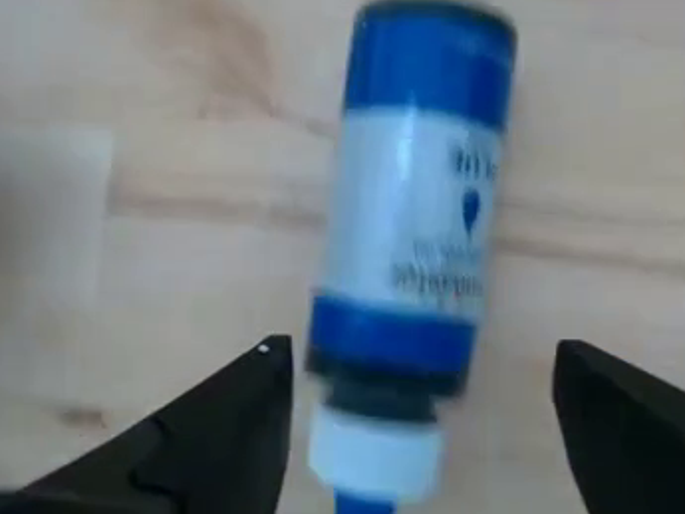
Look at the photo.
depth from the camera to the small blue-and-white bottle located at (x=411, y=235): 10.9 cm.
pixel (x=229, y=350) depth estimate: 15.7 cm.
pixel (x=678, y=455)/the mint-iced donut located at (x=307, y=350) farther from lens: No mint-iced donut in this image.
